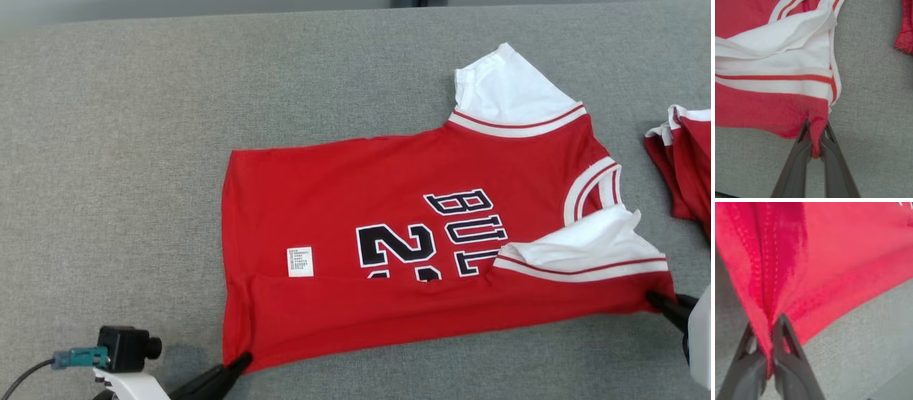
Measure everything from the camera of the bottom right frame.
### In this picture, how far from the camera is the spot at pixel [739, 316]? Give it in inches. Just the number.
4.4

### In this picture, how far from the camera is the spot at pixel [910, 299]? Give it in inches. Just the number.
9.9

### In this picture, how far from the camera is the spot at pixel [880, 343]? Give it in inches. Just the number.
8.1

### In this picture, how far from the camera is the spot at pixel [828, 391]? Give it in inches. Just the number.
6.3

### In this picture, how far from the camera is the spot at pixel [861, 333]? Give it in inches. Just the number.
7.4

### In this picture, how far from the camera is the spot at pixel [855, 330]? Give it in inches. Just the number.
7.2

